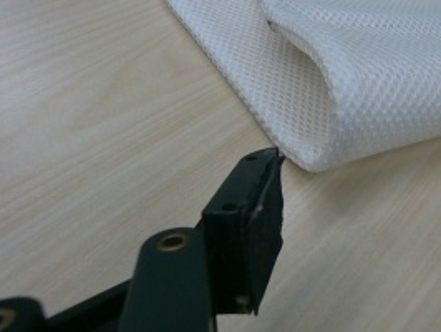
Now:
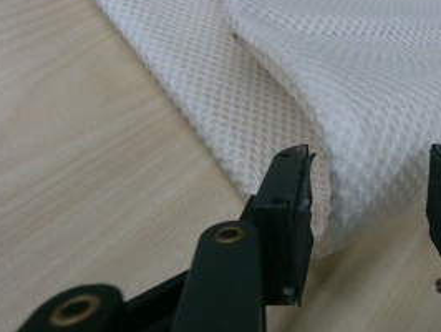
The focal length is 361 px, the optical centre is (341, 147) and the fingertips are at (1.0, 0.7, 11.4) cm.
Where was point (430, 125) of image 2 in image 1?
[412, 90]
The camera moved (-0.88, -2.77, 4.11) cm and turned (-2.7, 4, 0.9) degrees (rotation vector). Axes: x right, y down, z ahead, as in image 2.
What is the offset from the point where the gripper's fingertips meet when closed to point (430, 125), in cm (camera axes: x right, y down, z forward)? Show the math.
In image 1: (412, 90)
Lens distortion: small
Without the rotation = (412, 90) rotated by (2.7, -4, -0.9) degrees = (386, 72)
Shift in y = 72 - 125 = -53 px
Pixels from centre = 72 - 147 = -75 px
Depth = (focal length * move down - pixels from centre * move ahead) / shift = (361 * (-2.77) - (-75) * 4.11) / (-53) = (-999.97 - (-308.25)) / (-53) = -691.72 / (-53) = 13.1 cm
Right of the camera = (x - centre x) * depth / focal length = (430 - 341) * 13.1 / 361 = 3.2 cm
Down from the camera = (y - centre y) * depth / focal length = (125 - 147) * 13.1 / 361 = -0.8 cm
Offset = (right, down, depth) - fingertips = (3.2, -0.8, 13.1) - (1.0, 0.7, 11.4) = (2.2, -1.5, 1.7) cm
Between the fingers? no
